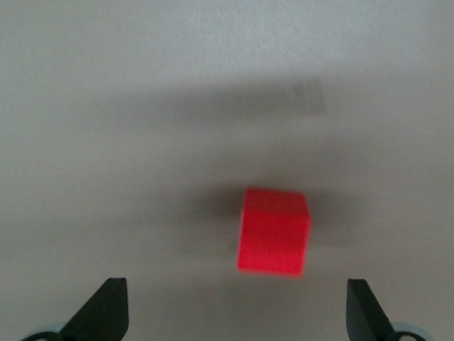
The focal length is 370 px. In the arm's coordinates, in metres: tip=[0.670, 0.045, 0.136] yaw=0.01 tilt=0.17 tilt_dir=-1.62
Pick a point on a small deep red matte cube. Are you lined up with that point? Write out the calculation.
Small deep red matte cube: at (274, 231)
Spot straight below the gripper: (250, 177)
Error right in the image: about 0.018 m
Error up in the image: about -0.024 m
Image right, in the arm's axes = (cos(yaw), sin(yaw)) = (cos(0.01), sin(0.01)) = (1.000, 0.010)
Image up, in the arm's axes = (-sin(yaw), cos(yaw)) = (-0.010, 1.000)
Move = error right * image right + error up * image up = 0.018 * (1.000, 0.010) + (-0.024) * (-0.010, 1.000) = (0.018, -0.024) m
Target = tip + move = (0.670, 0.045) + (0.018, -0.024) = (0.688, 0.021) m
Length of the move = sqrt(0.018^2 + (-0.024)^2) = 0.030 m
Lined up (within 0.02 m)? 0.030 >= 0.02, so no
